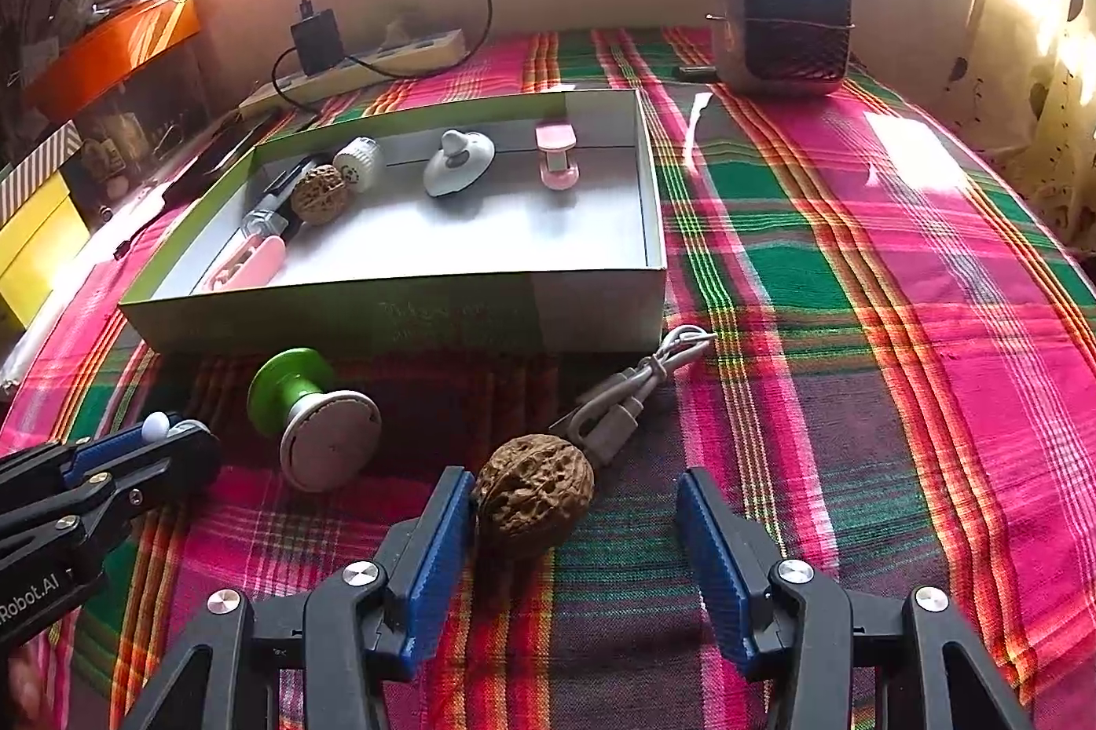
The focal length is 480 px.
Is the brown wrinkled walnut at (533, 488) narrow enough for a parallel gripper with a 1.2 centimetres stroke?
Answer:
No
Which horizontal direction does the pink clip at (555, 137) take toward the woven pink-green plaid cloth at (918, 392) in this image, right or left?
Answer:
right
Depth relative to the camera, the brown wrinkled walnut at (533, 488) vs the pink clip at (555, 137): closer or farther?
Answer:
closer
